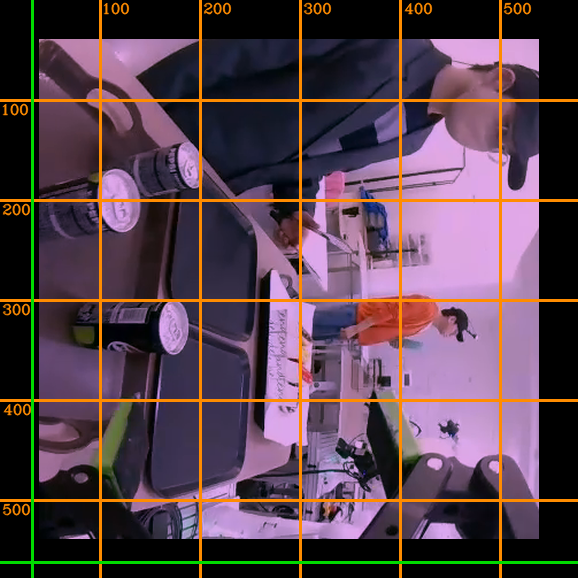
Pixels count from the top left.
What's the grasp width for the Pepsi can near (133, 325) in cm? 4.3cm.
